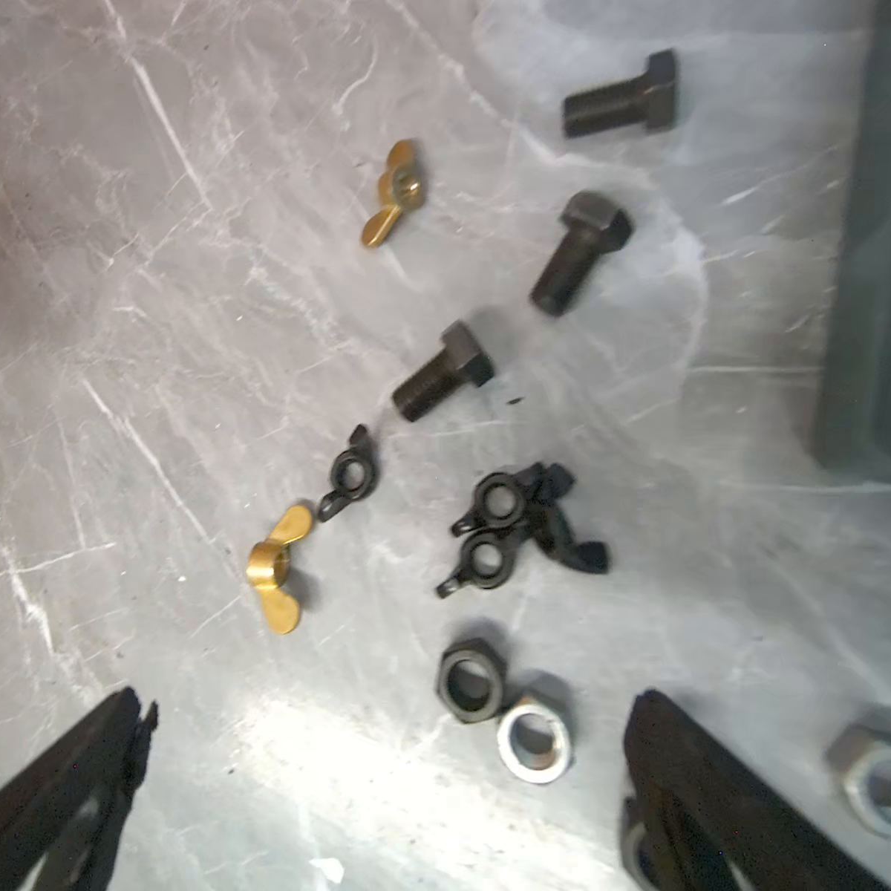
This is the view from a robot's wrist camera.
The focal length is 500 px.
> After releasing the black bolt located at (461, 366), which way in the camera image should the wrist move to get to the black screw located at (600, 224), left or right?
right
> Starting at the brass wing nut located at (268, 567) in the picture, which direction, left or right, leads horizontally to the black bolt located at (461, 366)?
right
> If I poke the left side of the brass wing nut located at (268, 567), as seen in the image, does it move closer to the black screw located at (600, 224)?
yes
